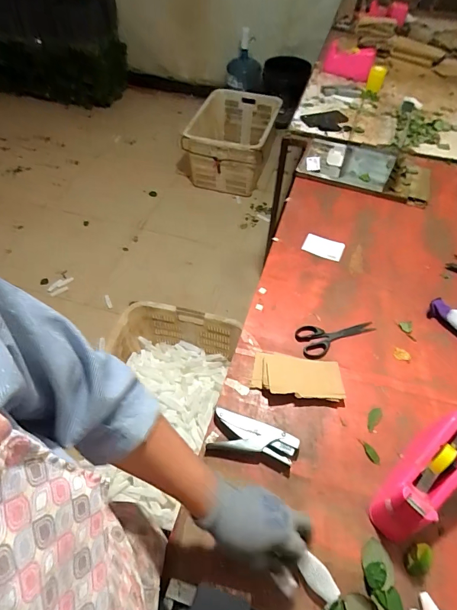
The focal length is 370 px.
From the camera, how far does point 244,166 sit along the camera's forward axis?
7.036 ft

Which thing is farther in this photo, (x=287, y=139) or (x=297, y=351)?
(x=287, y=139)

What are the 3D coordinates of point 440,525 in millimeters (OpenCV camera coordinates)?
(327, 340, 573)

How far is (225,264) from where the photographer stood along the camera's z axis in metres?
2.04

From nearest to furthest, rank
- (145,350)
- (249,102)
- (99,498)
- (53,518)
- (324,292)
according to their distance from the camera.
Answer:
1. (53,518)
2. (99,498)
3. (324,292)
4. (145,350)
5. (249,102)

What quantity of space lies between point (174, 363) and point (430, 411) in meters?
0.96

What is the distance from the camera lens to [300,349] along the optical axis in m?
0.76

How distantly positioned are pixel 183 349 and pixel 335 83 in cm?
121.7

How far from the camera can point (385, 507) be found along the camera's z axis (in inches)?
20.98

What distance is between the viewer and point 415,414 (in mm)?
686

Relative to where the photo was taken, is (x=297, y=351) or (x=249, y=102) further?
(x=249, y=102)

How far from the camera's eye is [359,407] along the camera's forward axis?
2.280ft

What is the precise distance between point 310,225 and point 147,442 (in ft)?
2.49

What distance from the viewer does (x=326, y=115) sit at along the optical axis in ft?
4.66

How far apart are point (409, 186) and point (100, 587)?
3.834ft

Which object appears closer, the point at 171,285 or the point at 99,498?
the point at 99,498

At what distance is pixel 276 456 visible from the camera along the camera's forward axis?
60.6cm

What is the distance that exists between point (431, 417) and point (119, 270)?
168.3cm

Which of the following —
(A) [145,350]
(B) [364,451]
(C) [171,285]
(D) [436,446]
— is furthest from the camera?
(C) [171,285]

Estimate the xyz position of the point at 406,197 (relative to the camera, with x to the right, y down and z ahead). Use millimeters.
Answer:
(509, -308, 1065)

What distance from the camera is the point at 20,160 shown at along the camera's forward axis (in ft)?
8.01

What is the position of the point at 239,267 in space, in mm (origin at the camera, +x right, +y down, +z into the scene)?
(60, -205, 2024)

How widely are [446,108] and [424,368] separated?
1.27 m
